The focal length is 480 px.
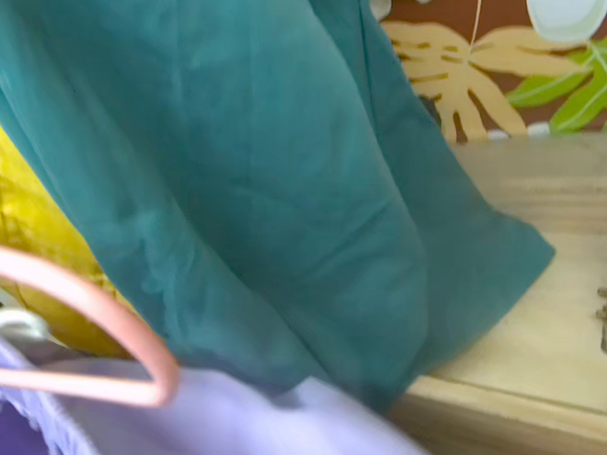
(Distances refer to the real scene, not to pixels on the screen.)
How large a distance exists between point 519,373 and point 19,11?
38.3 cm

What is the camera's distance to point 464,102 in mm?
659

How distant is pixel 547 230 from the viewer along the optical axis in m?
0.479

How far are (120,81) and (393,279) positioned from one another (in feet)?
0.573

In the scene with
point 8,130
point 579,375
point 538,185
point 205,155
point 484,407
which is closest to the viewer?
point 8,130

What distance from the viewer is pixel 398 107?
1.435 ft

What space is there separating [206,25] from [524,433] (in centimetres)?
29.0

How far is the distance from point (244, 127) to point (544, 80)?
53.1 centimetres

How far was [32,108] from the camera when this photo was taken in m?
0.146

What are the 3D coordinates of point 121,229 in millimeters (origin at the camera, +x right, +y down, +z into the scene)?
(-70, 1, 178)

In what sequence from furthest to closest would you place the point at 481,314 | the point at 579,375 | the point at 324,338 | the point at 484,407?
the point at 481,314, the point at 579,375, the point at 484,407, the point at 324,338

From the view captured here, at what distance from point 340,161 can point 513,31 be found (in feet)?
1.562

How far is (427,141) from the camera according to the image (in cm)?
44.7

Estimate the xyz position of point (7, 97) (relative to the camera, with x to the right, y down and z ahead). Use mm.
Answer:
(-96, -39, 145)

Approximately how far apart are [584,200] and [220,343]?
0.367 metres

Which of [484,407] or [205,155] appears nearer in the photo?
[205,155]

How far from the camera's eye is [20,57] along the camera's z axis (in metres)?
0.139

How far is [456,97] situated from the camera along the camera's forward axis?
658 mm

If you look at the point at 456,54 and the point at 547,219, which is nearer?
the point at 547,219

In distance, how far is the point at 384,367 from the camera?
311 millimetres

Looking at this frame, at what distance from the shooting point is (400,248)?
259 mm

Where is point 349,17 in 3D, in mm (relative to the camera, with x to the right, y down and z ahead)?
(34, -158, 403)

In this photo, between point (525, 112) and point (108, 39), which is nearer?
point (108, 39)
